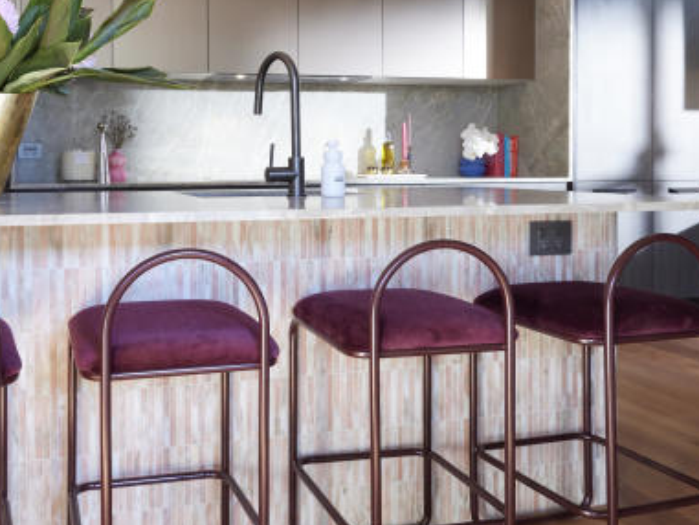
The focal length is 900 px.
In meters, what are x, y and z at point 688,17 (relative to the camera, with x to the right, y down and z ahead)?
(1.91, -1.41, 5.50)

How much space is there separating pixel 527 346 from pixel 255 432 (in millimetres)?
756

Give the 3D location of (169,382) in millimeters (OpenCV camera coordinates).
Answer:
(-417, 276, 2018)

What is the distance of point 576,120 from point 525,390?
3108mm

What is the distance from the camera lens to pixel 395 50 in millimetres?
5026

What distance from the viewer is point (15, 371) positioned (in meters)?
1.45

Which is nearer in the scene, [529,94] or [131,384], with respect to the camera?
[131,384]

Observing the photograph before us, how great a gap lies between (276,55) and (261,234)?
0.45 meters

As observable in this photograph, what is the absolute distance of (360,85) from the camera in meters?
5.24

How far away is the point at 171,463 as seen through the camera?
2.03 m

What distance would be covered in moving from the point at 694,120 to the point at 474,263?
371 cm

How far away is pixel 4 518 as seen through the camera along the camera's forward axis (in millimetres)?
1690

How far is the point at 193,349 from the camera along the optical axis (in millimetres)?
1522

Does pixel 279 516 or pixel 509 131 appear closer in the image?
pixel 279 516

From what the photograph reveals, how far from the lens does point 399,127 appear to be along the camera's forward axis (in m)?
5.39

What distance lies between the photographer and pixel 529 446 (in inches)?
94.5

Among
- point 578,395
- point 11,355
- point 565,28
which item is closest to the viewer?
point 11,355

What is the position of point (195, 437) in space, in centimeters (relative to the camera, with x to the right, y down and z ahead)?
(-36, 41, 206)

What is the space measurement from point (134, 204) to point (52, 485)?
0.65m

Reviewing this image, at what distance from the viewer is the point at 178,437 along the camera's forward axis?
2.04m

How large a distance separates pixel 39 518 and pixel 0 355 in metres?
0.65

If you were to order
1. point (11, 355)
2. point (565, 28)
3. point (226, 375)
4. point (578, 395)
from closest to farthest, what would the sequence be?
point (11, 355) → point (226, 375) → point (578, 395) → point (565, 28)

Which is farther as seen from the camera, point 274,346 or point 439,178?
point 439,178
